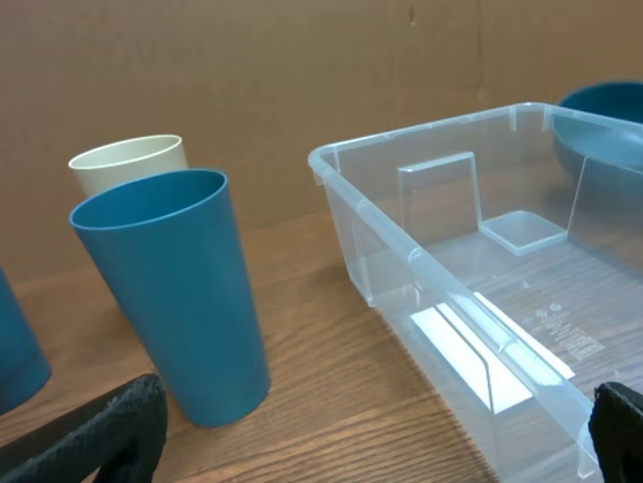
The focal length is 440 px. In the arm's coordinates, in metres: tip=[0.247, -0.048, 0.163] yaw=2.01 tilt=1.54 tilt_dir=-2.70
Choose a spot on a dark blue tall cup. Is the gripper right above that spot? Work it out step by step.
Dark blue tall cup: pixel (156, 227)
Going straight down, the gripper lands: below the picture
Offset right in the picture ≈ -0.121 m
Offset up in the picture ≈ 0.138 m
Picture right, in the arm's axes = (cos(yaw), sin(yaw)) = (cos(2.01), sin(2.01)) = (-0.425, 0.905)
Picture up, in the arm's axes = (-sin(yaw), cos(yaw)) = (-0.905, -0.425)
Move = offset right × picture right + offset up × picture up = -0.121 × (-0.425, 0.905) + 0.138 × (-0.905, -0.425) = (-0.073, -0.168) m
Target = tip + move = (0.247, -0.048) + (-0.073, -0.168) = (0.174, -0.216) m
Distance to move = √((-0.073)² + (-0.168)²) = 0.183 m
Lined up (within 0.02 m)? 0.183 ≥ 0.02, so no
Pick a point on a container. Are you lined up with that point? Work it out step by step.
Container: pixel (545, 290)
Going straight down, the gripper lands: below the picture
Offset right in the picture ≈ 0.136 m
Offset up in the picture ≈ 0.268 m
Picture right, in the arm's axes = (cos(yaw), sin(yaw)) = (cos(2.01), sin(2.01)) = (-0.425, 0.905)
Picture up, in the arm's axes = (-sin(yaw), cos(yaw)) = (-0.905, -0.425)
Move = offset right × picture right + offset up × picture up = 0.136 × (-0.425, 0.905) + 0.268 × (-0.905, -0.425) = (-0.300, 0.009) m
Target = tip + move = (0.247, -0.048) + (-0.300, 0.009) = (-0.053, -0.039) m
Distance to move = √((-0.300)² + 0.009²) = 0.300 m
Lined up (within 0.02 m)? 0.300 ≥ 0.02, so no
